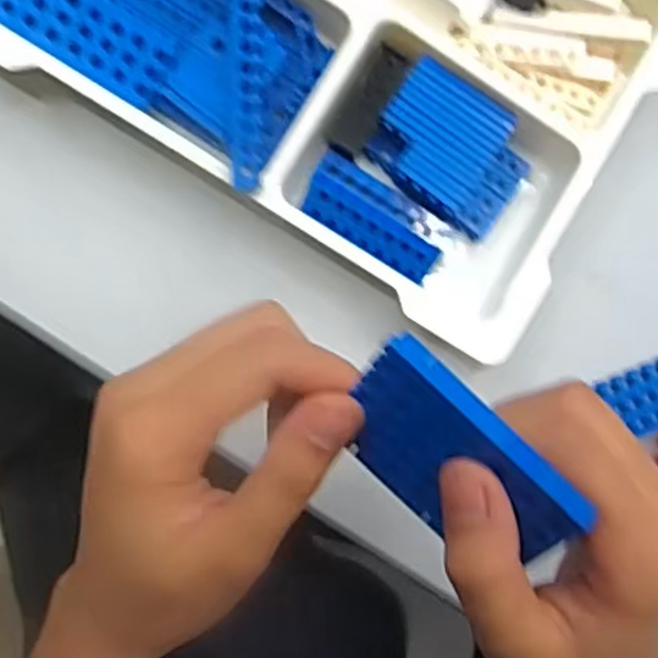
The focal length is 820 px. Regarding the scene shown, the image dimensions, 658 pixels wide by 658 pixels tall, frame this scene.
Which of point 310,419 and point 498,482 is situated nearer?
point 498,482

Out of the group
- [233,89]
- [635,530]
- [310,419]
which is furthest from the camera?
[233,89]

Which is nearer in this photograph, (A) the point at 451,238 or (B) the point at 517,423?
(B) the point at 517,423

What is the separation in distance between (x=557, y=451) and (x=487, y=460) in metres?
0.02

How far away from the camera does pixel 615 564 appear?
20.0cm

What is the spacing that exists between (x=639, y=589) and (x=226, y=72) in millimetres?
255

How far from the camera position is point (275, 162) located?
346 mm

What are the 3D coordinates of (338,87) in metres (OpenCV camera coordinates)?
(0.006, -0.097, 0.349)

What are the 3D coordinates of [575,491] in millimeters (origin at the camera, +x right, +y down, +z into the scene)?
(64, 42, 202)

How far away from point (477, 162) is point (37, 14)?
0.19 meters

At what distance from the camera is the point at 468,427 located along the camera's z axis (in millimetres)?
205

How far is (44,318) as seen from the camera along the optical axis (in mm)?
367

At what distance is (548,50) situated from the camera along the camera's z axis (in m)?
0.36

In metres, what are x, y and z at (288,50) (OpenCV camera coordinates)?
(-0.014, -0.111, 0.352)

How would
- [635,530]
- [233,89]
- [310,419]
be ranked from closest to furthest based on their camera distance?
[635,530] < [310,419] < [233,89]

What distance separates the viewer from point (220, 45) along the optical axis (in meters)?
0.35

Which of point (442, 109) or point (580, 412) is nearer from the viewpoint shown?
point (580, 412)

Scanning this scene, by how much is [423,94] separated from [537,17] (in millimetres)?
63

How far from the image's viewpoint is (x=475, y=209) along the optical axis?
14.43 inches

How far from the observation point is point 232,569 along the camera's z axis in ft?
0.78

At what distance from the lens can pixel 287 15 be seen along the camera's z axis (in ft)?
1.15

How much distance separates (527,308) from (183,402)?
16.9 cm

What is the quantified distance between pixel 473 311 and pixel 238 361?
0.509 ft
